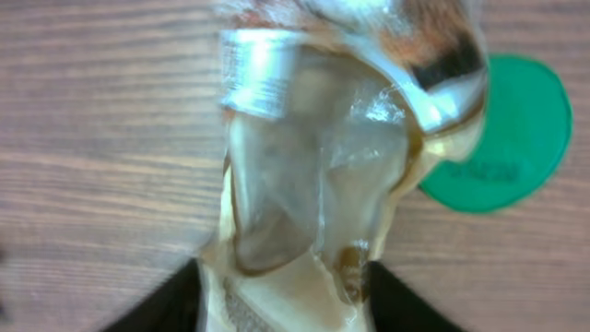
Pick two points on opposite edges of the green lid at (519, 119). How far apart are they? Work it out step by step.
Real span ≈ 6.3 cm
Edges: (469, 212), (548, 67)
Span in pixels = √((548 - 469)² + (212 - 67)²) = 165 px
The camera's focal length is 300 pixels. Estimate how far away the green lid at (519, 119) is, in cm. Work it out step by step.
Depth = focal length · real span / span in pixels = 300 · 6.3 / 165 = 11.5 cm
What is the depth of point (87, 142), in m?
0.199
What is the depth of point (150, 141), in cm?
20.0
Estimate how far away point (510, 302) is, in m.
0.242
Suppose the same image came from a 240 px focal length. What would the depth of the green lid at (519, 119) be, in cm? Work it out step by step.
Depth = focal length · real span / span in pixels = 240 · 6.3 / 165 = 9.2 cm
